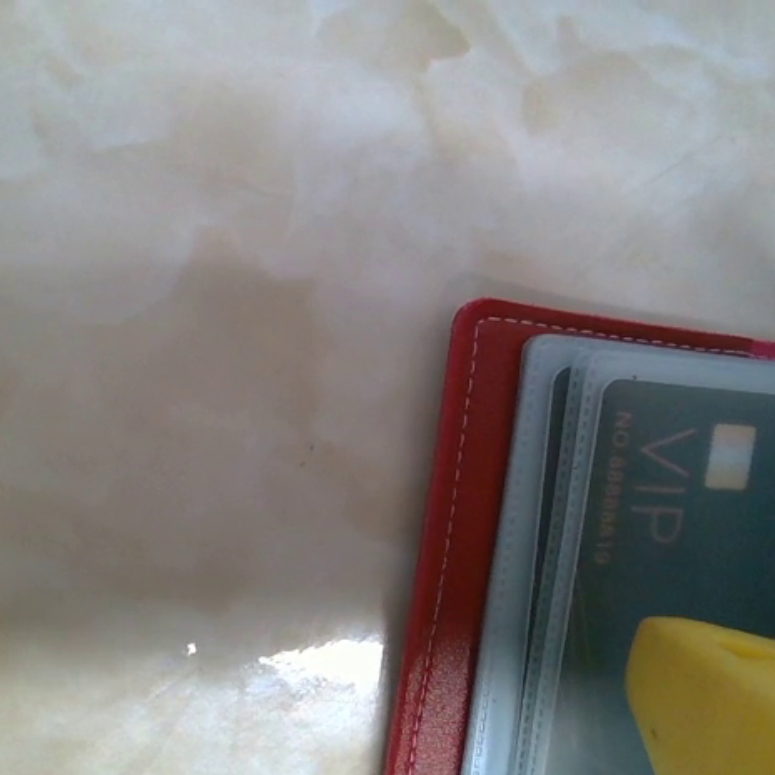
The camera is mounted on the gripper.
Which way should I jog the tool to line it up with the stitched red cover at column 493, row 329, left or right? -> right
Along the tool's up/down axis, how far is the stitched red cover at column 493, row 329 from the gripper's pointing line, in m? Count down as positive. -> -0.036
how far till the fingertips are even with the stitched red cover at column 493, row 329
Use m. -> 0.033
